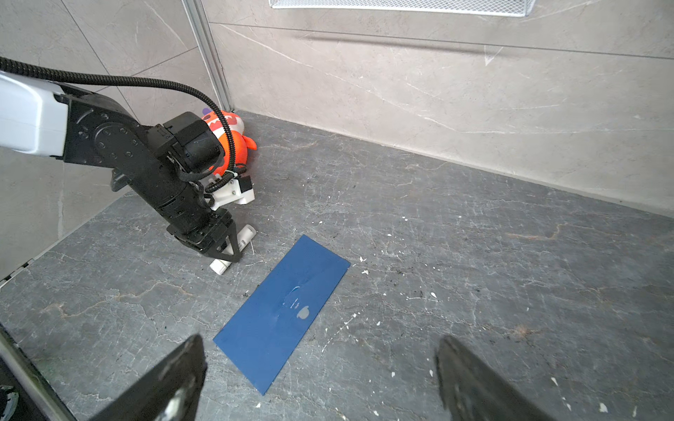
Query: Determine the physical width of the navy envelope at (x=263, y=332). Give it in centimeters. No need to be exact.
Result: 11
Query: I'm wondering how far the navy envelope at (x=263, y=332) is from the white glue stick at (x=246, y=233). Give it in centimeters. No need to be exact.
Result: 18
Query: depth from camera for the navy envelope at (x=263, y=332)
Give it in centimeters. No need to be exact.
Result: 36
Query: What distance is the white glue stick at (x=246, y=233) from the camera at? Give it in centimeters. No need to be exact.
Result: 46
